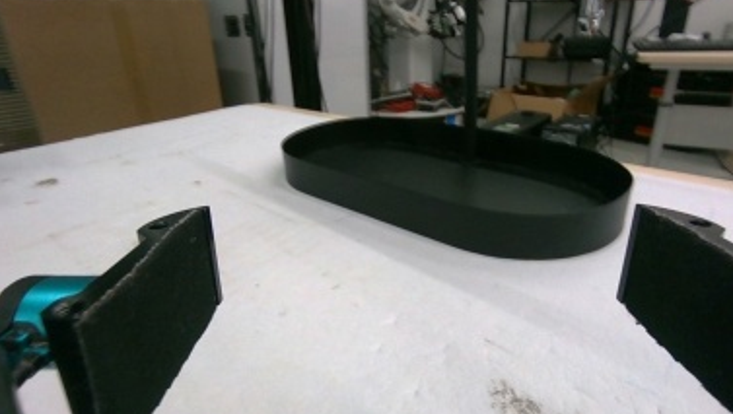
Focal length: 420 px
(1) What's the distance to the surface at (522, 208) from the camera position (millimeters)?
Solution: About 300 millimeters from the camera.
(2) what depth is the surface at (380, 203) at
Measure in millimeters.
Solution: 293 millimeters from the camera.
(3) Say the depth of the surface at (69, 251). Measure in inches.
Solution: It's roughly 11.1 inches from the lens.
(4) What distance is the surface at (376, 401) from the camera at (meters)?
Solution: It's about 0.159 meters away.
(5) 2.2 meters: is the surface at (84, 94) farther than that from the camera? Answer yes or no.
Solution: no
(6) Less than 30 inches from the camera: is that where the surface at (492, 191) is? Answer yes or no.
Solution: yes
